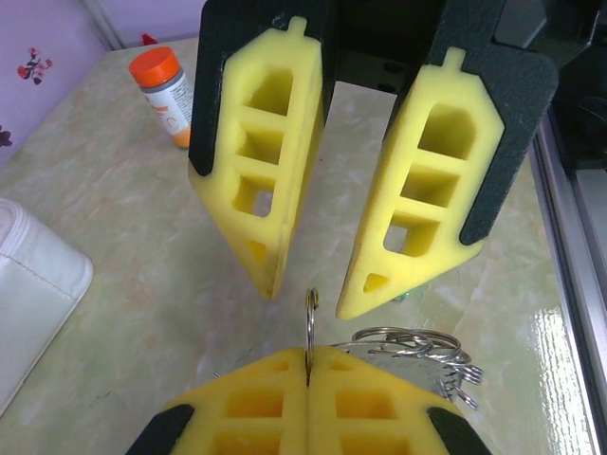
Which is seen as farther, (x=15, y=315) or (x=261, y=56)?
(x=15, y=315)

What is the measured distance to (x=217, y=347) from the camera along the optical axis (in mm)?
296

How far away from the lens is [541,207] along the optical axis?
312 millimetres

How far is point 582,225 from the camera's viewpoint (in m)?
0.29

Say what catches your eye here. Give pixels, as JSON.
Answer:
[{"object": "keyring", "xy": [310, 305]}]

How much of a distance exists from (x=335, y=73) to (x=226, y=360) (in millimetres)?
237

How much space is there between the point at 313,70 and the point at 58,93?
772 millimetres

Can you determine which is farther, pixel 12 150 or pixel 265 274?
pixel 12 150

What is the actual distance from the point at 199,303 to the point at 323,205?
0.15 metres

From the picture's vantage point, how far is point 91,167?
50.1 cm

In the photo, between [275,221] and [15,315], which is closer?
[275,221]

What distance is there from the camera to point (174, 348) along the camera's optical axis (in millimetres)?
305

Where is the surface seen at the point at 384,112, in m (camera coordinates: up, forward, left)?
(0.131, 0.425, -0.092)

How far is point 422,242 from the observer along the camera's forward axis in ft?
0.29

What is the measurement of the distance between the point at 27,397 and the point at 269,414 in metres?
0.34

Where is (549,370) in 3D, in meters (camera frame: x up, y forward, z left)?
(-0.090, 0.232, -0.155)

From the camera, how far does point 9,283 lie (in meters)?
0.29
